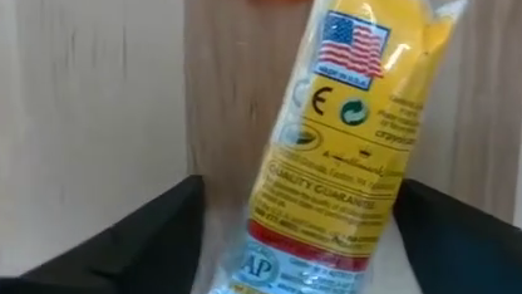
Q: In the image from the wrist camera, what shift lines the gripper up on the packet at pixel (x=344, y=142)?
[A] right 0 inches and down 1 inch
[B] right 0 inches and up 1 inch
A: [B]
